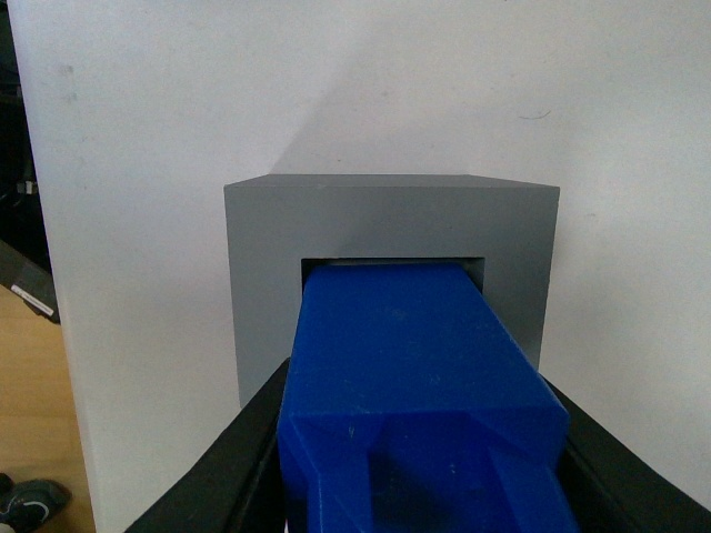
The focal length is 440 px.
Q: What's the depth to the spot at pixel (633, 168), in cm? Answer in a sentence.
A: Seen from the camera, the spot at pixel (633, 168) lies at a depth of 19.9 cm.
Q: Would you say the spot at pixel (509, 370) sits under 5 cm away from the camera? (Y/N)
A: N.
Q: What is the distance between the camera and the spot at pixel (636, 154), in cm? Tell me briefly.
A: The depth of the spot at pixel (636, 154) is 19.7 cm.
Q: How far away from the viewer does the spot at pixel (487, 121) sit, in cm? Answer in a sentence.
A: The z-distance from the camera to the spot at pixel (487, 121) is 19.0 cm.
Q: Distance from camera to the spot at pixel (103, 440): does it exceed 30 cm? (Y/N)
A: N.
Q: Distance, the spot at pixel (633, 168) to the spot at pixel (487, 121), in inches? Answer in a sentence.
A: The straight-line distance between the spot at pixel (633, 168) and the spot at pixel (487, 121) is 2.8 in.
